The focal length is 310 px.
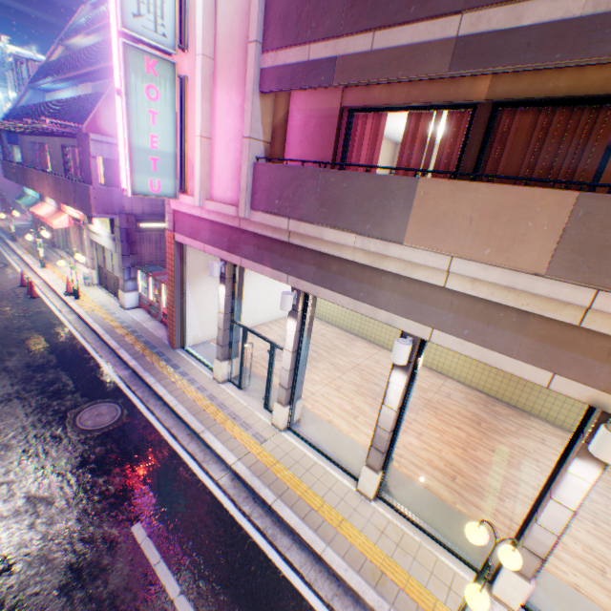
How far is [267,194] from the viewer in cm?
701

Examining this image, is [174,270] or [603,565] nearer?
[603,565]

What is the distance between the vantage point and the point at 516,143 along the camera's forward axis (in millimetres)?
5320

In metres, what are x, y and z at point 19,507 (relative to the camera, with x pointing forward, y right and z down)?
(6.11, -5.71, 4.04)

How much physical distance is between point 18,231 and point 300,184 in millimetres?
30370

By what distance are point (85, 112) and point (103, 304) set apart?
26.8 feet

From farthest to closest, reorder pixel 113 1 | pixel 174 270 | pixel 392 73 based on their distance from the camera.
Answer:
pixel 174 270
pixel 113 1
pixel 392 73

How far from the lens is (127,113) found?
7453 mm

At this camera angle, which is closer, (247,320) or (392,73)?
(392,73)

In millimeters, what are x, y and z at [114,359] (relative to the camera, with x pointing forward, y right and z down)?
(11070, -6936, 1955)

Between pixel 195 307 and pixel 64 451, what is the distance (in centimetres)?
589

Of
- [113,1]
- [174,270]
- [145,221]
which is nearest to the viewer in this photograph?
[113,1]

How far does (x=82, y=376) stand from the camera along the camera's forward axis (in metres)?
9.99

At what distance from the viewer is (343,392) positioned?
1080 centimetres

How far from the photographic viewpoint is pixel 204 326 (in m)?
12.6

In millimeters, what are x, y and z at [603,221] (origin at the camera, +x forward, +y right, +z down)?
(3637, 3551, -994)

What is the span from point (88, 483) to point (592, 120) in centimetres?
1163

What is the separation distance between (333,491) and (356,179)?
683cm

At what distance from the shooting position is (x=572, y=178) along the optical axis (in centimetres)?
498

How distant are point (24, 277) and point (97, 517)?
15.3 meters

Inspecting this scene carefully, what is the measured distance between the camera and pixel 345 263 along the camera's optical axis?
20.6ft

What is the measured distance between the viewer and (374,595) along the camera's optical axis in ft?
17.7
